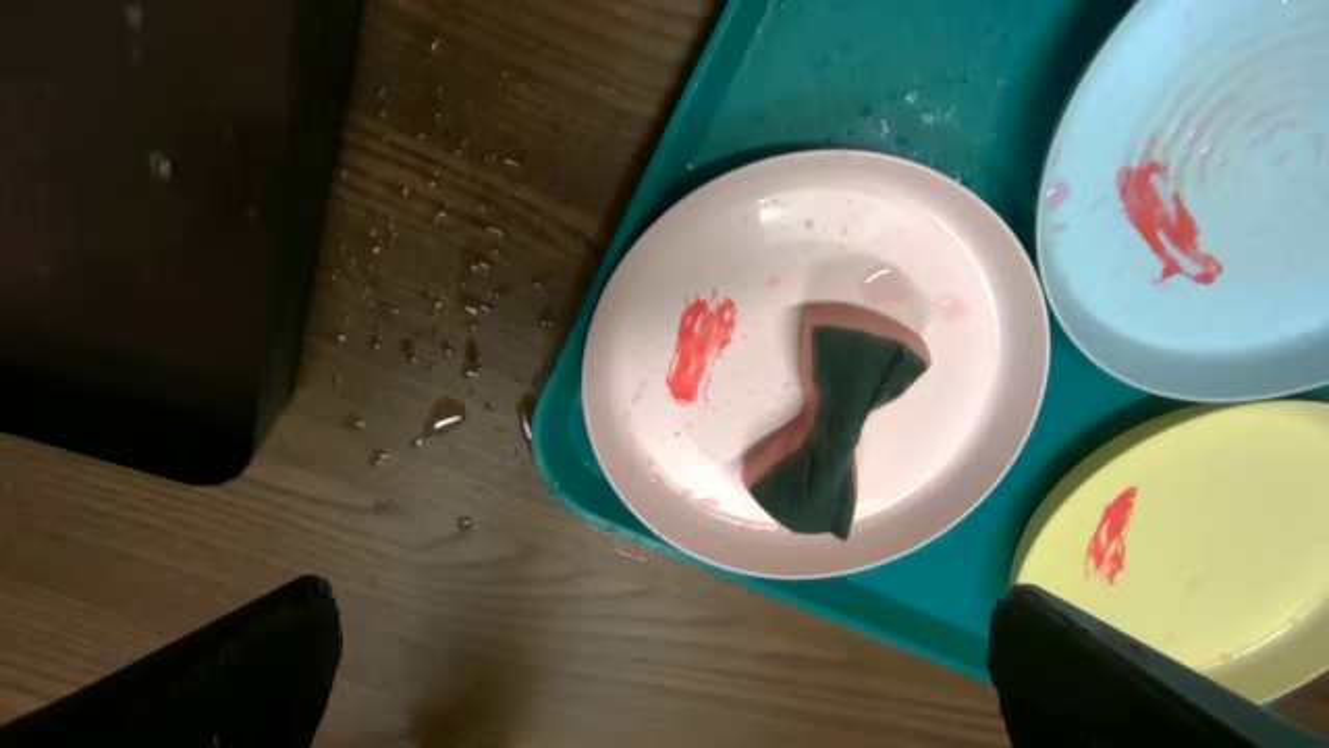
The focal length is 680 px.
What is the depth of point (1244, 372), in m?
0.278
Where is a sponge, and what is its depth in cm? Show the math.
Pixel: (864, 360)
Edges: (779, 520), (878, 311)
Apparent size = √((878 − 779)² + (520 − 311)²) = 231 px
Actual size ≈ 9.5 cm
Depth = focal length × actual size / apparent size = 680 × 9.5 / 231 = 28.0 cm
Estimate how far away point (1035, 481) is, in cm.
31.5
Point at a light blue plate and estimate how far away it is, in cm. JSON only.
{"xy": [1184, 277], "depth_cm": 27.0}
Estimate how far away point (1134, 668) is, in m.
0.068
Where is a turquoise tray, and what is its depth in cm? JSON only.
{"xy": [929, 82], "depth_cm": 24.6}
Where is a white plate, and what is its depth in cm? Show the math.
Pixel: (827, 225)
Edges: (584, 364), (1045, 364)
Apparent size = 1045 − 584 = 461 px
Actual size ≈ 18.6 cm
Depth = focal length × actual size / apparent size = 680 × 18.6 / 461 = 27.4 cm
